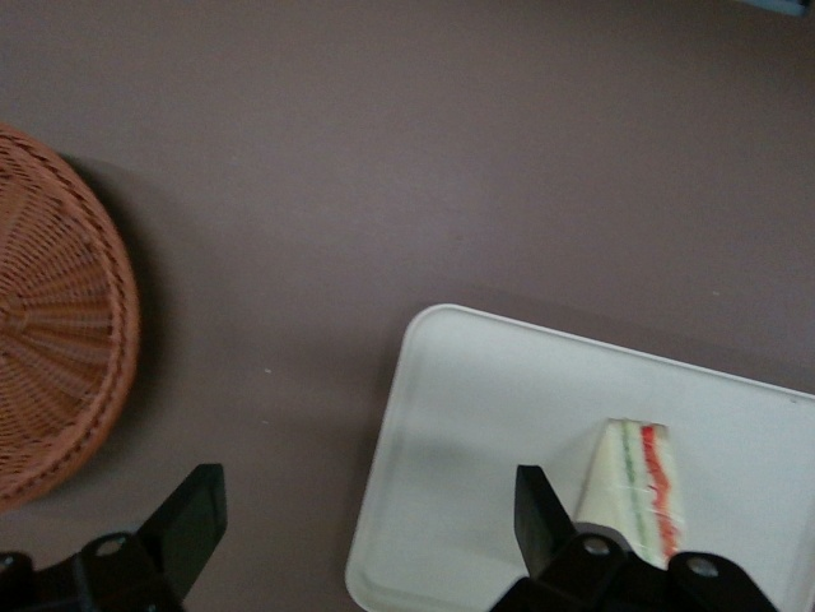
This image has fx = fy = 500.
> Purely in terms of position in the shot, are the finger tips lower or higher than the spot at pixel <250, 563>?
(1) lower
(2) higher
2
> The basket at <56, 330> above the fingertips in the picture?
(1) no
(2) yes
2
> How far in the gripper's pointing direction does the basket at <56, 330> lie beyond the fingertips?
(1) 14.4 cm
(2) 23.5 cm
2
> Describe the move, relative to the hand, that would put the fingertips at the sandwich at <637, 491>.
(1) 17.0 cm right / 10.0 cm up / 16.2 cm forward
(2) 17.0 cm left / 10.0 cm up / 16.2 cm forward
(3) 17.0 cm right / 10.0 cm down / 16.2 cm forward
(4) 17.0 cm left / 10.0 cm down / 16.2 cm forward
3
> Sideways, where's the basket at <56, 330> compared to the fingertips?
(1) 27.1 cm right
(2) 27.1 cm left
2
